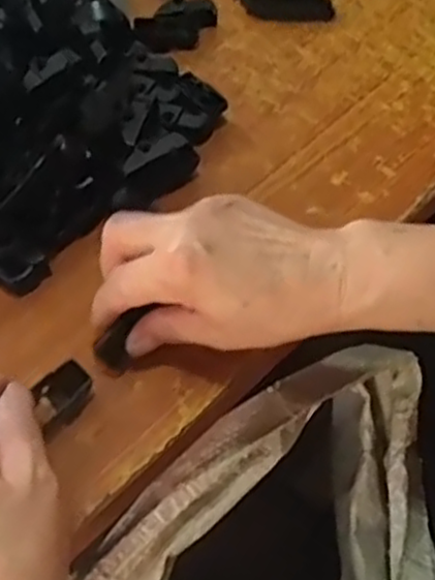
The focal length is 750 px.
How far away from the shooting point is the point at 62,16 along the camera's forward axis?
50.9 cm

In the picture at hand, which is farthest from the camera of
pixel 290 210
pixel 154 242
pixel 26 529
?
pixel 290 210

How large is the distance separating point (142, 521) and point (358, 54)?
36.3cm

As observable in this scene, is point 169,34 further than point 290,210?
Yes

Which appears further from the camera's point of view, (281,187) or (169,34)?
(169,34)

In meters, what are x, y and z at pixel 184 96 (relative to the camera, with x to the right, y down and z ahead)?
(-0.022, -0.133, 0.513)

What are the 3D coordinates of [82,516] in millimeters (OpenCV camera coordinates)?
(-67, 113, 381)

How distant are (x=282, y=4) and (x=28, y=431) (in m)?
0.375

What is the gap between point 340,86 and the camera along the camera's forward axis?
20.97 inches

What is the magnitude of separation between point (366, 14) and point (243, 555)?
1.642ft

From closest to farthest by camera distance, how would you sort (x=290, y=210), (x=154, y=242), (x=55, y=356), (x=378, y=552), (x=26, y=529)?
1. (x=26, y=529)
2. (x=154, y=242)
3. (x=55, y=356)
4. (x=290, y=210)
5. (x=378, y=552)

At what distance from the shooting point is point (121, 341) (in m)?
0.410

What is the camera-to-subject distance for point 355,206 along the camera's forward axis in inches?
18.98

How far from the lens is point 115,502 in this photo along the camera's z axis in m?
0.389

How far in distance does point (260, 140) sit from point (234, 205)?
0.137 m

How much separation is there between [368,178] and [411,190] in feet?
0.097

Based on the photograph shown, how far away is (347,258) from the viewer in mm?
362

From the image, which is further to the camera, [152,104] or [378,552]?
[378,552]

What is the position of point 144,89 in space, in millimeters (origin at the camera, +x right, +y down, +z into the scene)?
(-50, -137, 512)

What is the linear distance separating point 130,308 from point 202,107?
179 millimetres

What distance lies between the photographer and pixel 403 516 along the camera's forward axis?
0.529 m

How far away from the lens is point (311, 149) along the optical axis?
0.502 meters

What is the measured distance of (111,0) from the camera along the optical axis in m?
0.550
